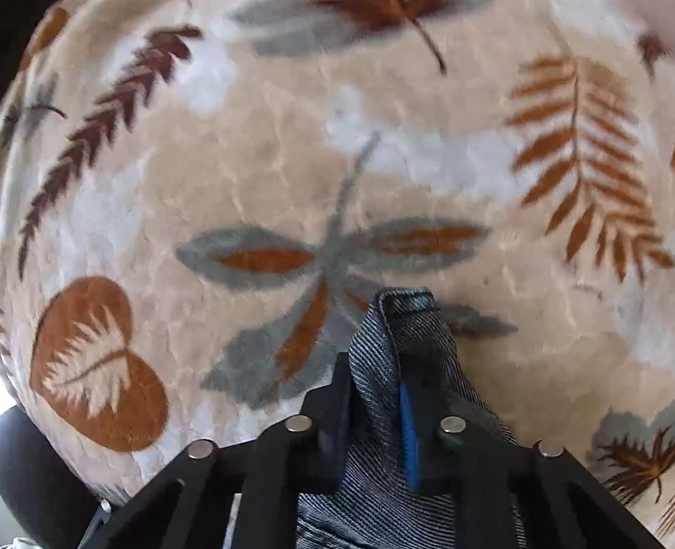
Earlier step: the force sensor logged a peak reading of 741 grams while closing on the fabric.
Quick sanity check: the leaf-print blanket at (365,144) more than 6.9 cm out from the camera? Yes.
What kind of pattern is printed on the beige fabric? It has a pattern of autumn-style leaves in rust, maroon and grey.
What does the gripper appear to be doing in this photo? It appears to be grasping or handling a piece of dark woven fabric.
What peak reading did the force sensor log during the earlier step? 741 grams
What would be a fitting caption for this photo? A robotic gripper handles dark fabric above a cloth with printed foliage.
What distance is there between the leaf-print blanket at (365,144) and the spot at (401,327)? Approx. 9.3 cm.
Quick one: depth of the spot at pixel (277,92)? Approx. 16.0 cm.
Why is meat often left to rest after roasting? Resting helps the meat hold on to its juices when it is sliced.
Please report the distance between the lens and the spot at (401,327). Approx. 12.7 cm.
